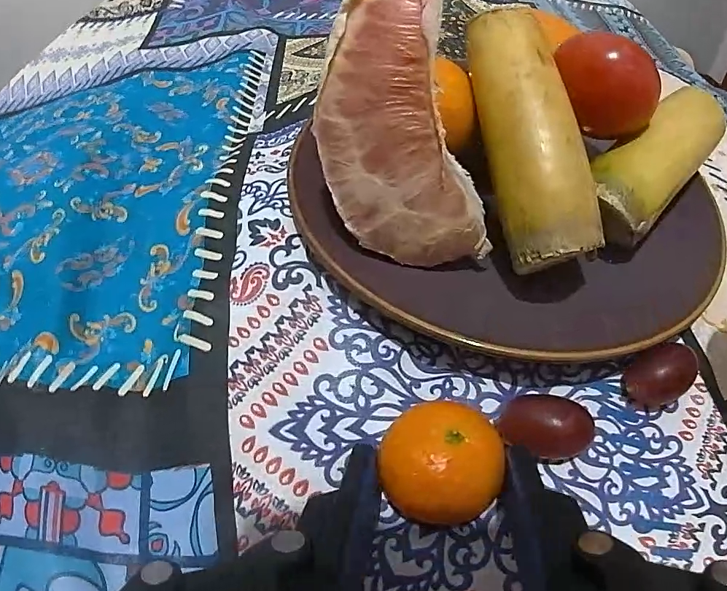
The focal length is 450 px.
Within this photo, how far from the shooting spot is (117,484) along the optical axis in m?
0.119

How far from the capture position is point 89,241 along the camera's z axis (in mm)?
176

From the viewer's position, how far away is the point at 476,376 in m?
0.138

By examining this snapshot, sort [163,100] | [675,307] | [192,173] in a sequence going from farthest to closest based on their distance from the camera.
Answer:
1. [163,100]
2. [192,173]
3. [675,307]

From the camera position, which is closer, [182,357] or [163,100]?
[182,357]

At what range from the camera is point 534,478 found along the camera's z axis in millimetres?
93

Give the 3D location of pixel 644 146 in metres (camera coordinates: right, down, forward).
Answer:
(0.111, -0.065, 0.150)

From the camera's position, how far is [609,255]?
0.532ft

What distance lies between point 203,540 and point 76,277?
0.120 meters

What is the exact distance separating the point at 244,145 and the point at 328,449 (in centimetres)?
16.2

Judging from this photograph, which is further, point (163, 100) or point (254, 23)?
point (254, 23)

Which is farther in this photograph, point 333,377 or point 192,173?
point 192,173

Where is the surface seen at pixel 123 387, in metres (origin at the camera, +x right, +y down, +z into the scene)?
(-0.086, 0.029, 0.140)

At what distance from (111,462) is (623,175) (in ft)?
0.678

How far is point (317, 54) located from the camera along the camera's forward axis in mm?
300

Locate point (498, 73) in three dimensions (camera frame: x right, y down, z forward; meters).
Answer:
(0.044, -0.080, 0.141)

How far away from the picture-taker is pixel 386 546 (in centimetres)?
10.6

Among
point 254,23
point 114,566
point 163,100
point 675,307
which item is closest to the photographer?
point 114,566

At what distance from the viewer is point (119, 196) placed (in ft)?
0.644

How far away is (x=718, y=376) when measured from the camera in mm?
126

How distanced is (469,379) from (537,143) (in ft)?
0.262

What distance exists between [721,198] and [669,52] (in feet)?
0.905

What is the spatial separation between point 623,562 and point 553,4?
1.597 feet
